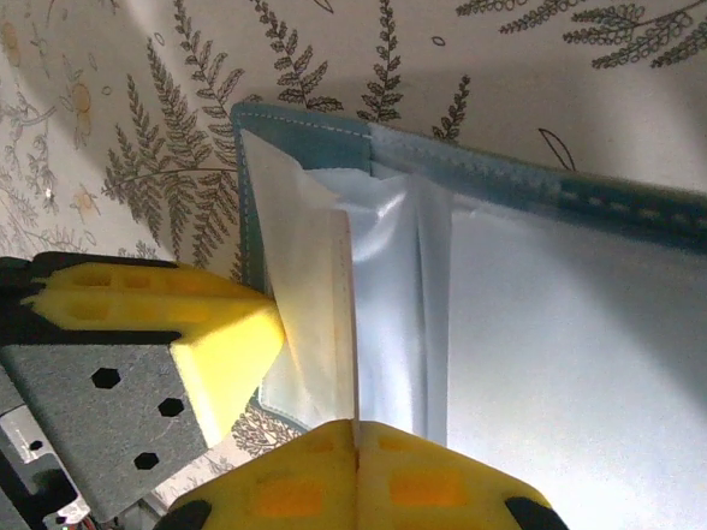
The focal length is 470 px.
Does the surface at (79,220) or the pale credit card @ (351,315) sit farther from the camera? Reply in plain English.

Of the surface at (79,220) and the pale credit card @ (351,315), the camera is farther from the surface at (79,220).

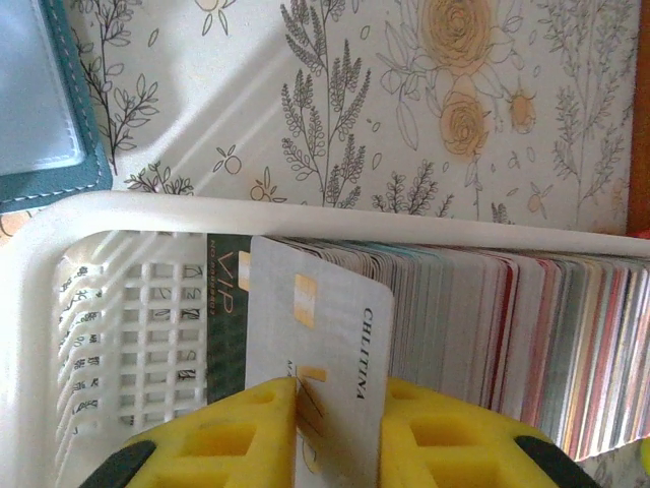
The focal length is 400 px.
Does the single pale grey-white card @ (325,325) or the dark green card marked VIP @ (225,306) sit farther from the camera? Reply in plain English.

Of the single pale grey-white card @ (325,325) and the dark green card marked VIP @ (225,306), the camera is farther from the dark green card marked VIP.

